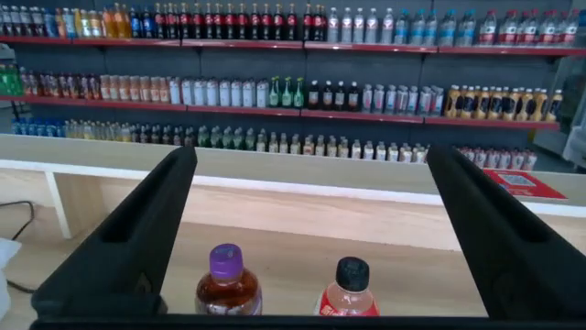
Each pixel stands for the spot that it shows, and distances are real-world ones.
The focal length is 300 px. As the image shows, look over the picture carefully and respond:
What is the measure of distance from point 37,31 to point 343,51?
206.8 cm

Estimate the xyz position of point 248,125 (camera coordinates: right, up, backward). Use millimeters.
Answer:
(-304, 286, -2145)

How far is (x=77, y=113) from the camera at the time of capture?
2.313 metres

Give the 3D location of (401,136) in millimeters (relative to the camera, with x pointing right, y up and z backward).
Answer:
(739, 195, -2002)

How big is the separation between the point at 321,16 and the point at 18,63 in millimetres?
2330

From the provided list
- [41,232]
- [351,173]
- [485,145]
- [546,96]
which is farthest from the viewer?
[485,145]

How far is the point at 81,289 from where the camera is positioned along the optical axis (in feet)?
0.203

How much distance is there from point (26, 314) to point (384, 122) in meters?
1.906

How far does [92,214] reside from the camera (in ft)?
2.050

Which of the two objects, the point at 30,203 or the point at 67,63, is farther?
the point at 67,63

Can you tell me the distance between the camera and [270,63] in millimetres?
2040

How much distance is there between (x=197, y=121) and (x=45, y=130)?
110.1 centimetres

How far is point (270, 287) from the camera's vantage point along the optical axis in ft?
1.543

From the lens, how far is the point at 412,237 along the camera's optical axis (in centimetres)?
53.7

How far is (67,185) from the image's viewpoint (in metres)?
0.559

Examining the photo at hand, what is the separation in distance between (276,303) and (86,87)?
228.6 cm

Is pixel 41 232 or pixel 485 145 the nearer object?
pixel 41 232

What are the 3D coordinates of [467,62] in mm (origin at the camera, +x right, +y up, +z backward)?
(1086, 631, -1829)

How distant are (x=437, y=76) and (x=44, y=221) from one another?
203.9cm

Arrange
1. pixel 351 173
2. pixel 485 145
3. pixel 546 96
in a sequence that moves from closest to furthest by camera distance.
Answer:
pixel 351 173
pixel 546 96
pixel 485 145

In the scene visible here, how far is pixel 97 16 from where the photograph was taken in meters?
1.939

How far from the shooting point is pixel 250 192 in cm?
55.9

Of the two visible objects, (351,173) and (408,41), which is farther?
(408,41)
